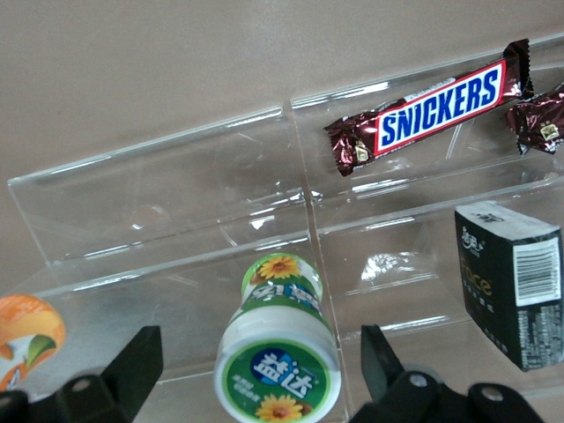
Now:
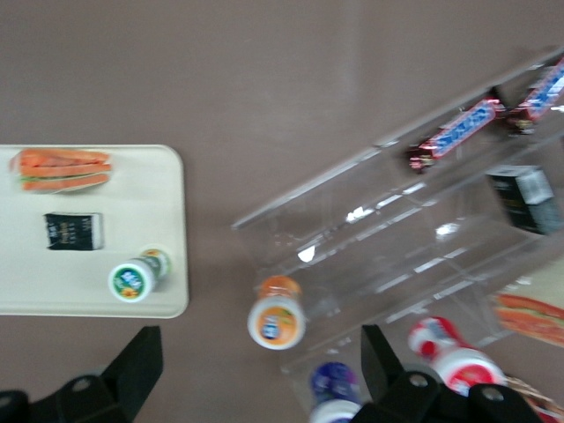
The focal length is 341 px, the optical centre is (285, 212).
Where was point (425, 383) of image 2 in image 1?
on the gripper
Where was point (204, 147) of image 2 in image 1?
out of view
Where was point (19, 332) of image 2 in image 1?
out of view
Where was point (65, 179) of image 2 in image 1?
out of view
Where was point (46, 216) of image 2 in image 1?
out of view
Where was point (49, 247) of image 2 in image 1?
out of view
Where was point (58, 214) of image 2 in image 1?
out of view
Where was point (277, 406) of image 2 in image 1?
out of view
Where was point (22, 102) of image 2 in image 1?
out of view
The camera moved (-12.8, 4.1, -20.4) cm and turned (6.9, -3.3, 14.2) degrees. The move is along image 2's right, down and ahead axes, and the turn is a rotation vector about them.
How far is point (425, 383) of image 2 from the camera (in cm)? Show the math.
Same point in image 1: it moves with the camera, so can't triangulate
Estimated depth ≈ 9.3 cm
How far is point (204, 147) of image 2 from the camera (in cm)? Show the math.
Same point in image 1: out of view, so can't triangulate
Estimated depth ≈ 49.9 cm
